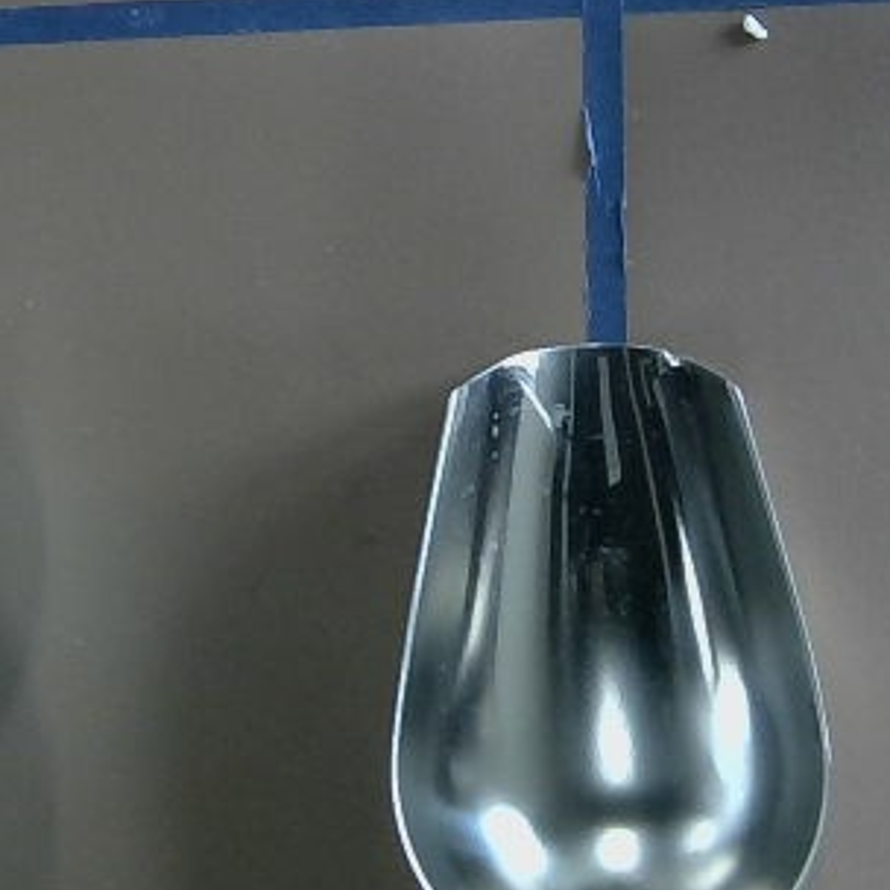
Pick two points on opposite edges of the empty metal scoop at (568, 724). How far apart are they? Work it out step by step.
Real size ≈ 9.9 cm
Opposite edges: (396, 724), (824, 724)
Size in pixels = 824 - 396 = 428 px
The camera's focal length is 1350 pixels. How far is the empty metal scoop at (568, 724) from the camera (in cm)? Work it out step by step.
Distance = focal length · real size / size in pixels = 1350 · 9.9 / 428 = 31.2 cm
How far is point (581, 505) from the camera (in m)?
0.321
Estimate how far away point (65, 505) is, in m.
0.361
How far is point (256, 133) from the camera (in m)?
0.358
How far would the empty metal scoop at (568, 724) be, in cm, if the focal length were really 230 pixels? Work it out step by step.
Distance = focal length · real size / size in pixels = 230 · 9.9 / 428 = 5.3 cm
